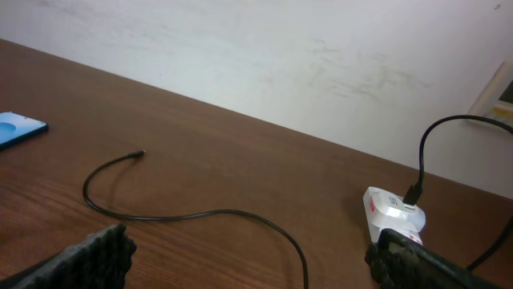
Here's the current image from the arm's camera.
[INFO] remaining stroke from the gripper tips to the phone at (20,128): 11 inches
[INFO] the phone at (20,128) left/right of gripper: left
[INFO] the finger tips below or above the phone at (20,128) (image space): below
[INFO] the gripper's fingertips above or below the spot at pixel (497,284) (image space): above
